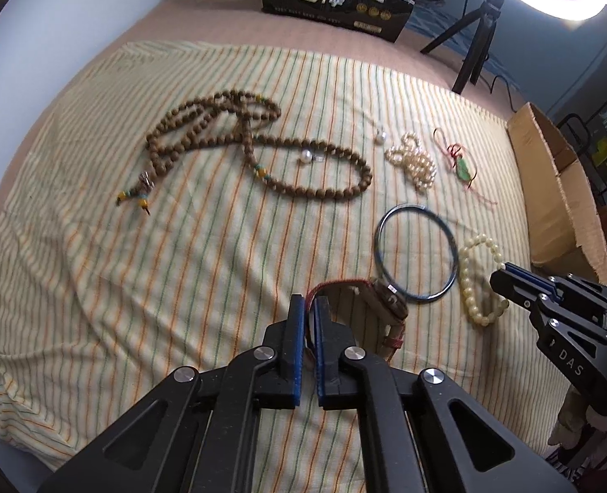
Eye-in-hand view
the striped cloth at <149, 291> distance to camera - 0.126 m
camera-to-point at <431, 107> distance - 0.234 m
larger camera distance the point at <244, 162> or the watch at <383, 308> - The point at <244, 162>
